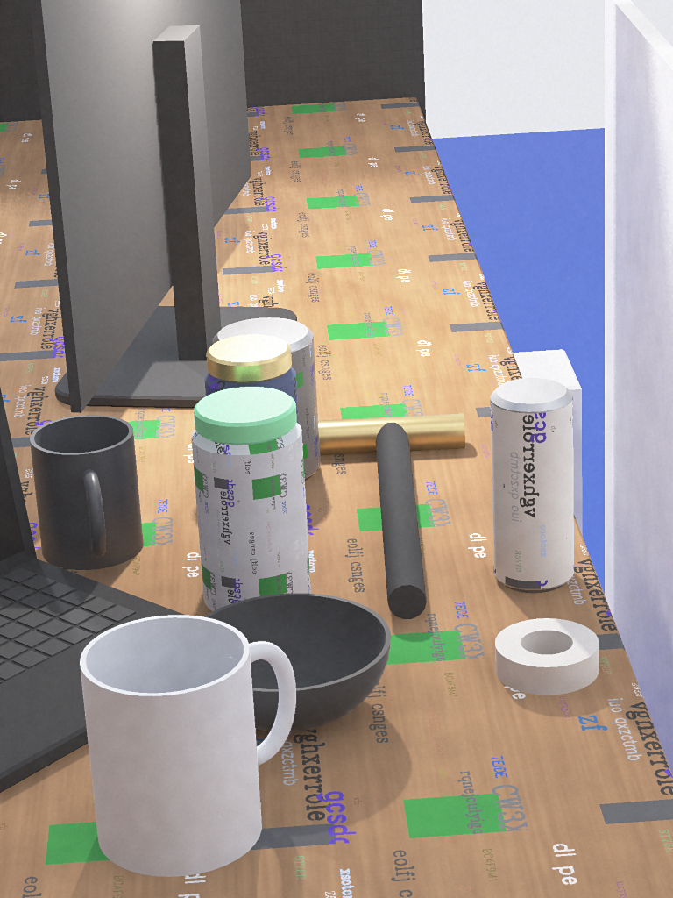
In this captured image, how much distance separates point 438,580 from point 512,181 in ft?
13.598

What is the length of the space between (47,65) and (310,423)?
0.326m

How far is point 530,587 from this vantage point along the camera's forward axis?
4.783ft

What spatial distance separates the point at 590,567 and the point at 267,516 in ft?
0.766

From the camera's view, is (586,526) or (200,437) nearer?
(200,437)

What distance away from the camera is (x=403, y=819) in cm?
122.0

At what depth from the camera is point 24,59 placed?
2.649 meters

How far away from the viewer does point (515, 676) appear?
1343 mm

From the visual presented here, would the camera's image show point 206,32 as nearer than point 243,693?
No

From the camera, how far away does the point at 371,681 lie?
1.294 meters

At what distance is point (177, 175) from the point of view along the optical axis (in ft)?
5.918

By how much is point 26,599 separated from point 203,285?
457 mm

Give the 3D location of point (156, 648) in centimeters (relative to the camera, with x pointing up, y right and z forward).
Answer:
(-10.9, -9.9, 122.3)

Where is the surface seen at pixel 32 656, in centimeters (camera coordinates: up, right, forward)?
(-12.9, -18.9, 138.7)

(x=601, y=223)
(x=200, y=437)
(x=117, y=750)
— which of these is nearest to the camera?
(x=117, y=750)

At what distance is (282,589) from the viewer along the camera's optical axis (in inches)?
56.35

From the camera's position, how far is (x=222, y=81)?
2.009 m
